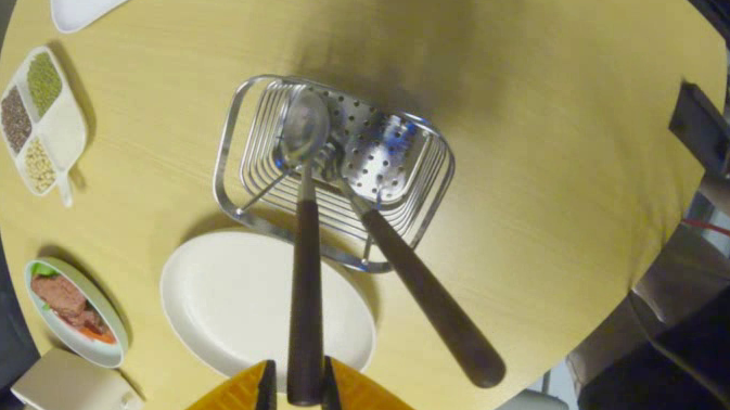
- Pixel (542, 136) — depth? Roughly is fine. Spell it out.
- Twenty-two centimetres
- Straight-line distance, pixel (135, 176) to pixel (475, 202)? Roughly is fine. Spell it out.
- Twenty-nine centimetres
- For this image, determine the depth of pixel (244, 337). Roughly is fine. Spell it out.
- Thirty-two centimetres
